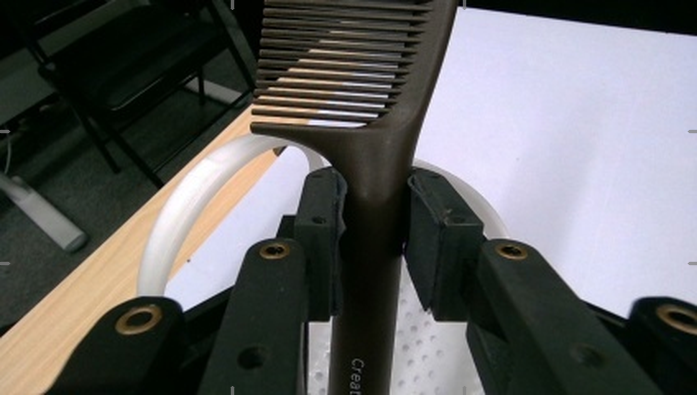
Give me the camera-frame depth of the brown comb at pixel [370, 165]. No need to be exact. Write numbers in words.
Ten centimetres.
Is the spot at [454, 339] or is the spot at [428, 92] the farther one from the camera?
The spot at [454, 339].
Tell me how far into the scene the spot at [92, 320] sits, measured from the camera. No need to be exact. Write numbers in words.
Twenty-six centimetres.
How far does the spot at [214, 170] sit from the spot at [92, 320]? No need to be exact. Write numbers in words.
Twenty-four centimetres.
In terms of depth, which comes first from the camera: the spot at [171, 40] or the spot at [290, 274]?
The spot at [290, 274].
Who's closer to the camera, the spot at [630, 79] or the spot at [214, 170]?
The spot at [214, 170].
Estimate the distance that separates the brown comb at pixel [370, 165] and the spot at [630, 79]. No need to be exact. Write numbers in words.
Thirty-three centimetres.
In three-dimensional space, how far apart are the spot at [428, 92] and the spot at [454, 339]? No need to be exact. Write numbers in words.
Fifteen centimetres.
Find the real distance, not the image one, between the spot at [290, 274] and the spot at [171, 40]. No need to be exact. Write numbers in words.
One hundred ten centimetres.
